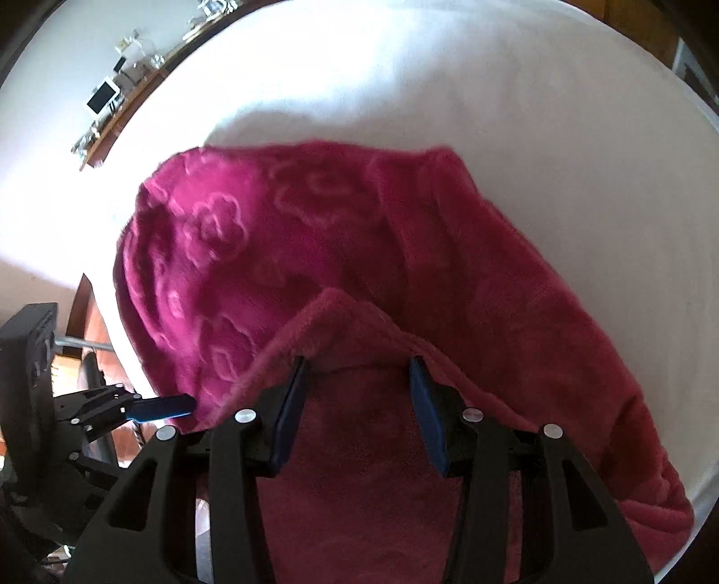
- the camera and the surface at (207, 171) more than 9.4 cm apart?
[A] Yes [B] No
- A
- What's the distance to the surface at (539, 230) from the camera position?
[A] 13 cm [B] 8 cm
- A
- I'm wondering how far the surface at (452, 81) is from the surface at (382, 175).
[A] 13 cm [B] 27 cm
- A
- Distance of the surface at (206, 321) from the lens?
[A] 136 cm [B] 19 cm [C] 36 cm [D] 70 cm
- B
- Let me know the depth of the surface at (522, 314).
[A] 5 cm [B] 11 cm [C] 23 cm [D] 49 cm
- B
- For this image, determine the depth of the surface at (520, 141).
[A] 14 cm [B] 32 cm [C] 69 cm [D] 7 cm
- A
- Could you estimate how far the surface at (452, 81) is from the camera?
[A] 17 cm [B] 11 cm [C] 7 cm
- A
